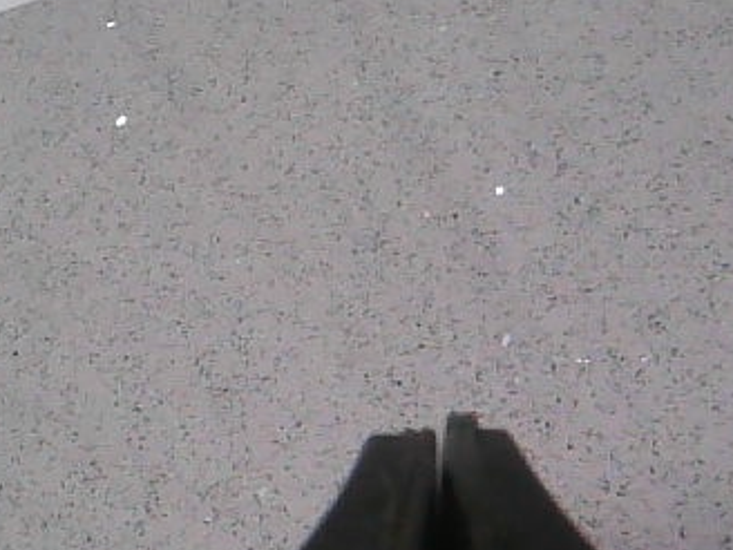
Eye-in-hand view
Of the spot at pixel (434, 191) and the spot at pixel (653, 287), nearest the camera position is the spot at pixel (653, 287).
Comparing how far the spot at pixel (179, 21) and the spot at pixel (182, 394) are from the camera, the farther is the spot at pixel (179, 21).
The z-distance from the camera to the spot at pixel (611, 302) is 17 inches.
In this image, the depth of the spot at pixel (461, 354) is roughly 18 inches.
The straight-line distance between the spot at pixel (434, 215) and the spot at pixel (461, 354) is 3 inches.
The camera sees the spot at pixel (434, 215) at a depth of 20 inches.
